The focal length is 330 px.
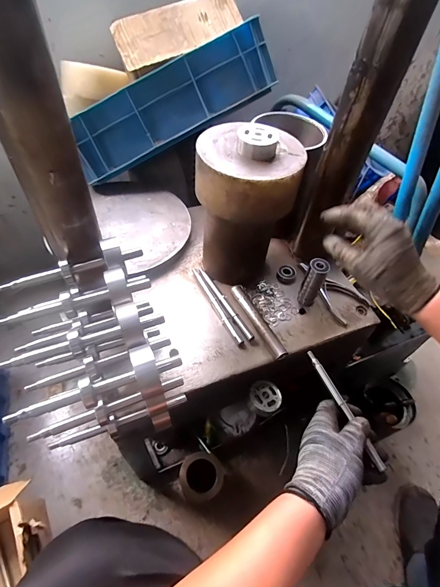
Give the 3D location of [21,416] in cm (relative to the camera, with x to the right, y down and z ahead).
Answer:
(-17.7, 11.0, 29.1)

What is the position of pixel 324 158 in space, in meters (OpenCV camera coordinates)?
(0.156, -0.201, 0.486)

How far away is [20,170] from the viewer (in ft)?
1.04

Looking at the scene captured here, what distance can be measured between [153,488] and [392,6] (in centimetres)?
91.2

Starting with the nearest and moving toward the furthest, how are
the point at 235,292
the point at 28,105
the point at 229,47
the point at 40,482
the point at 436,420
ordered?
the point at 28,105
the point at 235,292
the point at 229,47
the point at 40,482
the point at 436,420

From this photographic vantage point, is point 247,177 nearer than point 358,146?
Yes

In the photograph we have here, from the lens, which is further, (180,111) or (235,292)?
(180,111)

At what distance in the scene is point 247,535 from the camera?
0.31 meters

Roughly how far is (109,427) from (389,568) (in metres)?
0.72

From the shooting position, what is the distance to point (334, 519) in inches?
12.83

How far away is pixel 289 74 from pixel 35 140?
94.5 centimetres

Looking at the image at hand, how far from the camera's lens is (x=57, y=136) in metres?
0.30

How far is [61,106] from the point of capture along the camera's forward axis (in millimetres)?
300

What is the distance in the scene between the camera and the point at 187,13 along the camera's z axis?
23.97 inches

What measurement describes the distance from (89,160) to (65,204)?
1.105 ft

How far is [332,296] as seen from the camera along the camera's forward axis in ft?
1.86

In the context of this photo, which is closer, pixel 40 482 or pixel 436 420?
pixel 40 482

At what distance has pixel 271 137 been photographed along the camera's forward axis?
41.8 cm

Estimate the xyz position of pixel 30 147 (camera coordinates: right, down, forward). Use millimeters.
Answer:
(-171, -132, 295)

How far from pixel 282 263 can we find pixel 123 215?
0.32m

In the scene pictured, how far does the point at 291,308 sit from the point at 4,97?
1.475 ft

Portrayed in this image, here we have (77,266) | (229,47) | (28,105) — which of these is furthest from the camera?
(229,47)

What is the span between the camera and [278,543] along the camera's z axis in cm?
30.3
